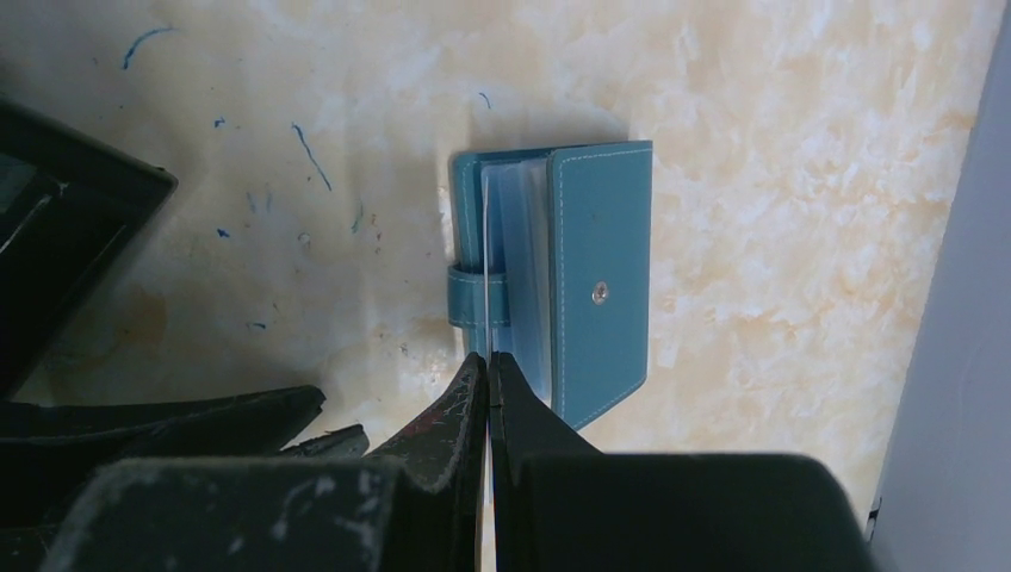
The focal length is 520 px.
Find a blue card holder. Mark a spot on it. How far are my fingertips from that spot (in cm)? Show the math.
Where the fingertips would meet: pixel (492, 360), depth ≈ 14.9 cm
Blue card holder: pixel (570, 193), depth ≈ 17.7 cm
Ahead = object depth − fingertip depth = 17.7 − 14.9 = 2.8 cm
Right of the fingertips ≈ 2.6 cm
Down from the fingertips ≈ -5.3 cm
Straight-line distance = √(ahead² + right² + down²) = √(2.8² + 2.6² + (-5.3)²) = 6.5 cm
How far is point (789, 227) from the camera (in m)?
0.270
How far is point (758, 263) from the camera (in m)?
0.268
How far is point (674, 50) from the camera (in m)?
0.218
